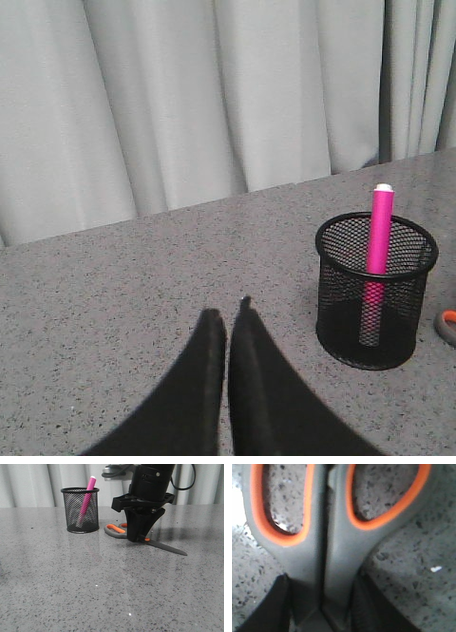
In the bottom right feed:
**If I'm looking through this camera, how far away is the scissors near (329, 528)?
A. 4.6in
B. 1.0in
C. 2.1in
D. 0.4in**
A. 4.6in

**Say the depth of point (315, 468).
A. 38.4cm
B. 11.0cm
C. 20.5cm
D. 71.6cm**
B. 11.0cm

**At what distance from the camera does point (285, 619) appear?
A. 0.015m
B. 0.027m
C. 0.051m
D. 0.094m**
D. 0.094m

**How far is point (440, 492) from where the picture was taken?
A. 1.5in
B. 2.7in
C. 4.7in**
C. 4.7in

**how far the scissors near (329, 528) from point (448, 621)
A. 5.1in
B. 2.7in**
B. 2.7in

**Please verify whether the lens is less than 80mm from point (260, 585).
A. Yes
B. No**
B. No

